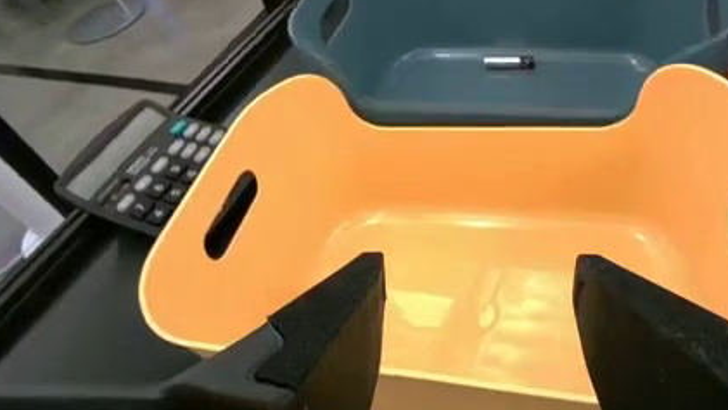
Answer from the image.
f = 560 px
### How far is the surface at (97, 75) beyond the surface at (414, 47) as seen from the camera? Measure in cm.
242.2cm.

### closer one? the surface at (483, 185) / the surface at (339, 310)
The surface at (339, 310).

### How much farther into the scene does the surface at (623, 127) lie than the surface at (192, 379)? Measure in cm.
27.0cm.

### Estimate how far from the lens the surface at (4, 94) is. Measure in cm.
308.6cm.

